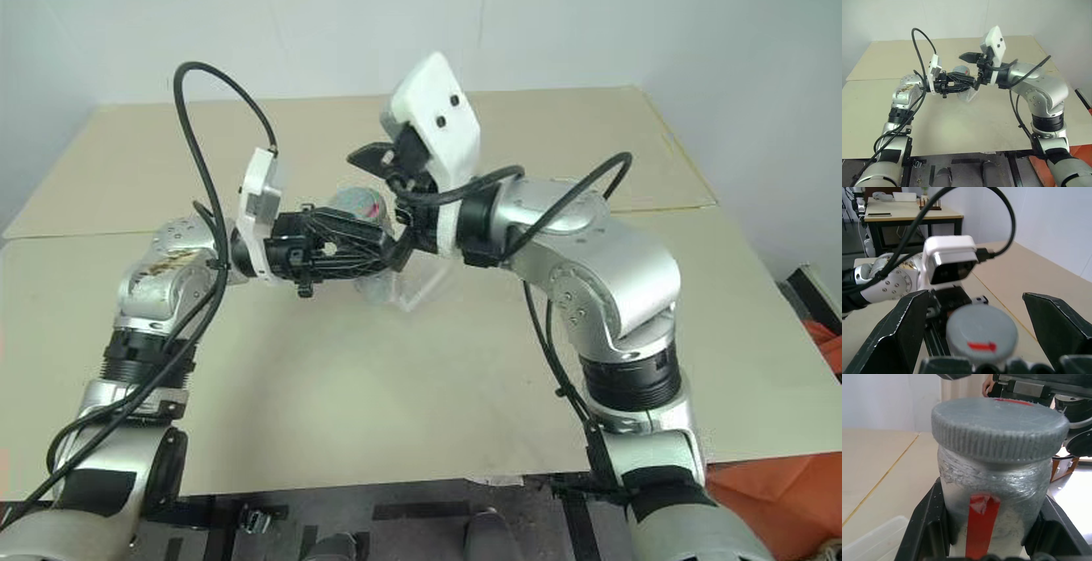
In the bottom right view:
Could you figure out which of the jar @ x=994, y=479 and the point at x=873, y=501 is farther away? the point at x=873, y=501
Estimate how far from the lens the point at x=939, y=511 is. approx. 2.4 in
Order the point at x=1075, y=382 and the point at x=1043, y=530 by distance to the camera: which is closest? the point at x=1043, y=530
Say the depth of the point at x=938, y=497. approx. 2.7 in
